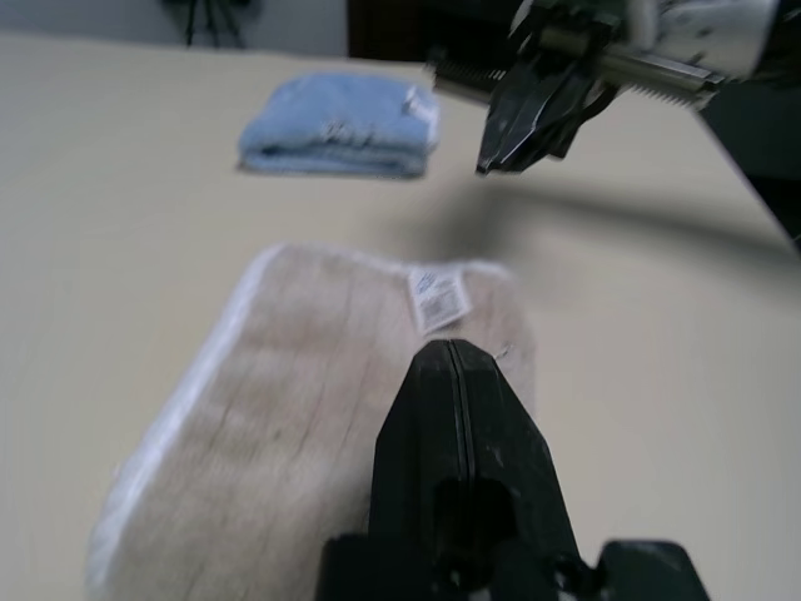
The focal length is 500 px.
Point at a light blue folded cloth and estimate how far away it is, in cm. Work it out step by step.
Location: (338, 122)
Edges: (251, 120), (436, 127)
Size in pixels = sqrt((436 - 251)**2 + (127 - 120)**2) = 185 px
True size ~ 15.3 cm
Distance from the camera = focal length * true size / size in pixels = 500 * 15.3 / 185 = 41.4 cm
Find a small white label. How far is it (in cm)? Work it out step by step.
Location: (437, 298)
Edges: (412, 303), (465, 289)
Size in pixels = sqrt((465 - 412)**2 + (303 - 289)**2) = 55 px
True size ~ 2.5 cm
Distance from the camera = focal length * true size / size in pixels = 500 * 2.5 / 55 = 22.7 cm
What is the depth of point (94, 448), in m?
0.206
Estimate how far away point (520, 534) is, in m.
0.070
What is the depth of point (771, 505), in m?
0.195
